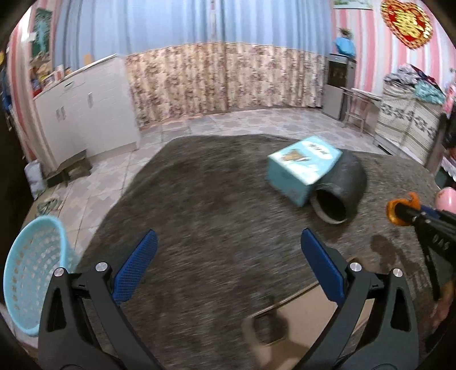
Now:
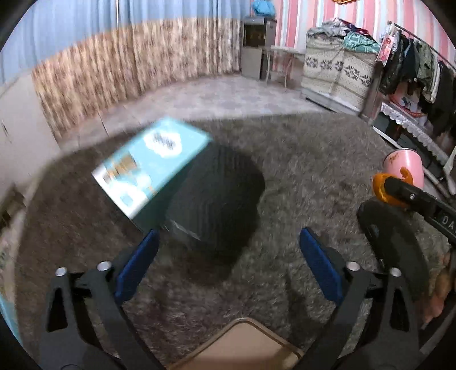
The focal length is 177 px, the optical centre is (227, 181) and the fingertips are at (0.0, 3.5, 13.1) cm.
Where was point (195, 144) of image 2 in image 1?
[337, 156]
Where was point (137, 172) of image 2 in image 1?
[307, 161]
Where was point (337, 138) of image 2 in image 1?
[407, 177]
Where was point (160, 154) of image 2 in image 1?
[317, 155]
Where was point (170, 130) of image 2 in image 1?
[318, 143]
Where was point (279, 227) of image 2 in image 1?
[373, 219]
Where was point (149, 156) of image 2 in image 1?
[311, 154]
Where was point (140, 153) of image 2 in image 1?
[304, 151]
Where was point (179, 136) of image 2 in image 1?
[326, 147]
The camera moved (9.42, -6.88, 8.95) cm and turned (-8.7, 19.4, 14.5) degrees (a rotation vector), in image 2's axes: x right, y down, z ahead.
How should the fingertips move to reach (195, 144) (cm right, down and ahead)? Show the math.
Same point in image 1: (337, 156)
Lens distortion: too large to triangulate
Depth by eye ≈ 16.3 cm
Right of the camera = (x - centre x) × depth / focal length = (195 - 227) × 16.3 / 177 = -2.9 cm
Down from the camera = (y - centre y) × depth / focal length = (144 - 181) × 16.3 / 177 = -3.4 cm
Offset = (right, down, depth) - fingertips = (-2.9, -3.4, 16.3) - (0.0, 3.5, 13.1) = (-2.9, -6.9, 3.2) cm
Is that point where the fingertips would close? no
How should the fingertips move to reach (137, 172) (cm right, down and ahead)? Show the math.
Same point in image 1: (307, 161)
Lens distortion: too large to triangulate
Depth by eye ≈ 13.9 cm
Right of the camera ≈ -7.8 cm
Down from the camera ≈ -0.8 cm
Offset = (right, down, depth) - fingertips = (-7.8, -0.8, 13.9) - (0.0, 3.5, 13.1) = (-7.8, -4.3, 0.8) cm
Is that point where the fingertips would close? no
